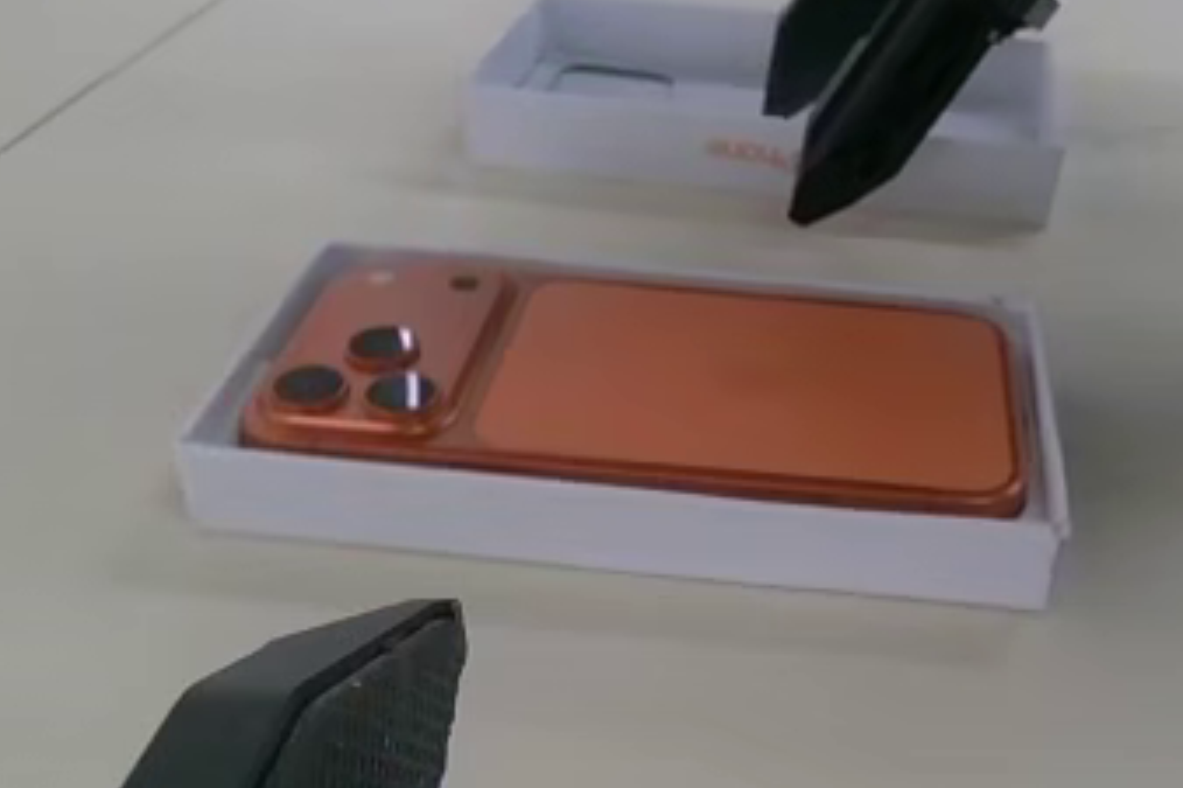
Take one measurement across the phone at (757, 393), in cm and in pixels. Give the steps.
Real size ~ 15.7 cm
Edge pixels: (285, 346), (1023, 420)
Size in pixels = sqrt((1023 - 285)**2 + (420 - 346)**2) = 742 px
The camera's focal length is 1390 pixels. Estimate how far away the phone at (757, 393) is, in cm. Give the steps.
Distance = focal length * real size / size in pixels = 1390 * 15.7 / 742 = 29.4 cm
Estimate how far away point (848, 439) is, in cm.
28.1
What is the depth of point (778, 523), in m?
0.27
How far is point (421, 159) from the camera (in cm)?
42.3
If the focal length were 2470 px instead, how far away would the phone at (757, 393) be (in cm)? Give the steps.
Distance = focal length * real size / size in pixels = 2470 * 15.7 / 742 = 52.3 cm
